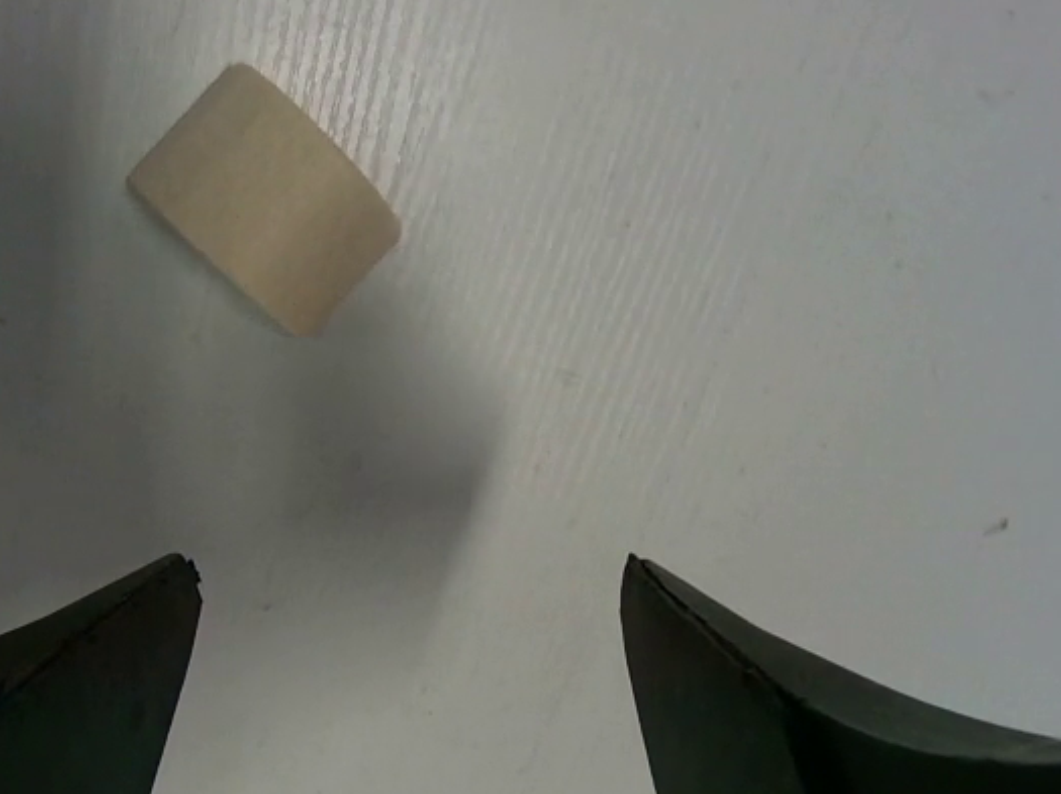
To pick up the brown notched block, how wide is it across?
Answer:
Something like 29 mm.
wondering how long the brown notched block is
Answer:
Roughly 41 mm.
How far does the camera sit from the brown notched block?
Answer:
The brown notched block sits about 131 mm away.
